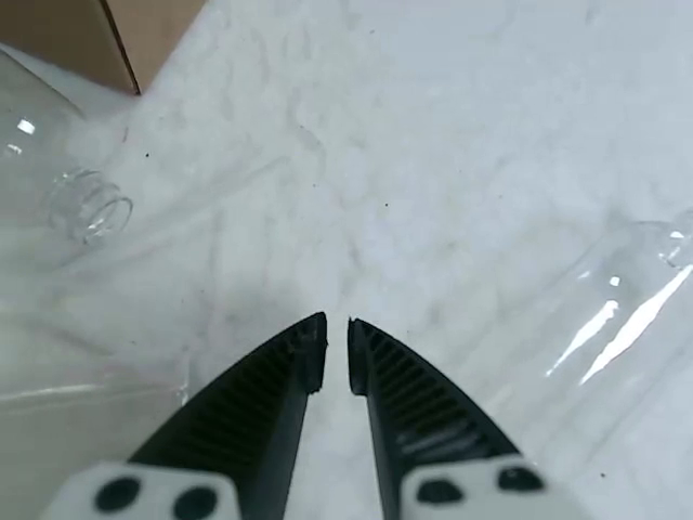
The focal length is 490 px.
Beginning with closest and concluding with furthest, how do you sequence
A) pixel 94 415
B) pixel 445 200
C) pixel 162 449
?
pixel 162 449 < pixel 94 415 < pixel 445 200

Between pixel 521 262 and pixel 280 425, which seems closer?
pixel 280 425

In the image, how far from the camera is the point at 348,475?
0.140 m

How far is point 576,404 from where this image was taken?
0.158m

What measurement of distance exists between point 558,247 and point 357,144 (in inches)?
3.19

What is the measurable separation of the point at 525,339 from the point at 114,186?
0.471ft

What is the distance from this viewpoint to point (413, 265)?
0.541 feet

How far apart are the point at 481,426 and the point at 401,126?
0.123 metres

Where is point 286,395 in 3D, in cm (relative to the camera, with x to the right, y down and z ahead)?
(-1.5, 2.8, 10.1)

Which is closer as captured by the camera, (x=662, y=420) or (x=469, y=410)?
(x=469, y=410)

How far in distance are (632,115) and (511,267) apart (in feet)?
0.299

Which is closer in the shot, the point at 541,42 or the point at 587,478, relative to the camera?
the point at 587,478

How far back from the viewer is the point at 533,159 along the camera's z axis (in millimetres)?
187

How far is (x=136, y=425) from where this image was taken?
13.6 centimetres

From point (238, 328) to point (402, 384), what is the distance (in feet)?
0.212

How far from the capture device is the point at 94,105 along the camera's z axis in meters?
0.166

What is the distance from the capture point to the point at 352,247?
16.4 cm

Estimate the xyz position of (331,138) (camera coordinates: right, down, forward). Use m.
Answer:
(-0.009, -0.044, 0.177)

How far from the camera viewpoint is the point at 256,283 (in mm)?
155

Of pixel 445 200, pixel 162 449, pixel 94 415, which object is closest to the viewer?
pixel 162 449

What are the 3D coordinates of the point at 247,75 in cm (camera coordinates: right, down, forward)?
(-4.1, -6.8, 18.0)

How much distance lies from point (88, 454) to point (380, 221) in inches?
4.34

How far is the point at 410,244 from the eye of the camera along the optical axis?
16.7 cm
